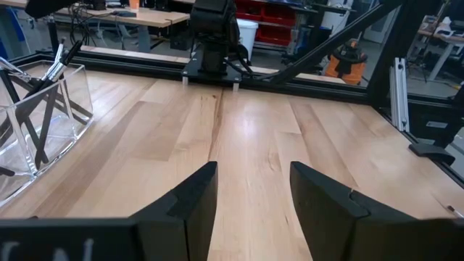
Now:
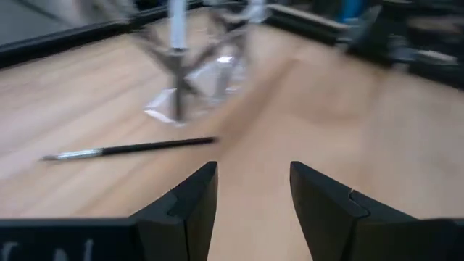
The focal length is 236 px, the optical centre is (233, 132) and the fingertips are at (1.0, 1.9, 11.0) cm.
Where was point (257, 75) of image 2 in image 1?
[98, 127]
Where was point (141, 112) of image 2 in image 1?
out of view
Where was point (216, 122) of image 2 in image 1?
[43, 190]
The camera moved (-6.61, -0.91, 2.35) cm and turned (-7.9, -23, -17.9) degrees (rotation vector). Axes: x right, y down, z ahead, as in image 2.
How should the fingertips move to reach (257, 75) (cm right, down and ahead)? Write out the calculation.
Match in image 1: (98, 127)
Lens distortion: small
With the camera's turn undone = (98, 127) rotated by (7.9, 23, 17.9) degrees = (214, 74)
Disparity in x = 214 - 257 = -43 px
Pixels from centre = 214 - 233 = -19 px
Depth = (focal length * move right - pixels from centre * move ahead) / disparity = (236 * (-6.61) - (-19) * 2.35) / (-43) = (-1559.96 - (-44.65)) / (-43) = -1515.31 / (-43) = 35.2 cm
Right of the camera = (x - centre x) * depth / focal length = (257 - 233) * 35.2 / 236 = 3.6 cm
Down from the camera = (y - centre y) * depth / focal length = (75 - 132) * 35.2 / 236 = -8.5 cm
Offset = (right, down, depth) - fingertips = (3.6, -8.5, 35.2) - (1.0, 1.9, 11.0) = (2.6, -10.4, 24.2) cm
Would the fingertips close on that exact spot? no
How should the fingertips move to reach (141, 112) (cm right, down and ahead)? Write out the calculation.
Match in image 1: out of view, so can't triangulate
Depth ~ 25.1 cm
Right of the camera = (x - centre x) * depth / focal length = (141 - 233) * 25.1 / 236 = -9.8 cm
Down from the camera = (y - centre y) * depth / focal length = (112 - 132) * 25.1 / 236 = -2.1 cm
Offset = (right, down, depth) - fingertips = (-9.8, -2.1, 25.1) - (1.0, 1.9, 11.0) = (-10.8, -4.0, 14.1) cm
Would the fingertips close on that exact spot? no
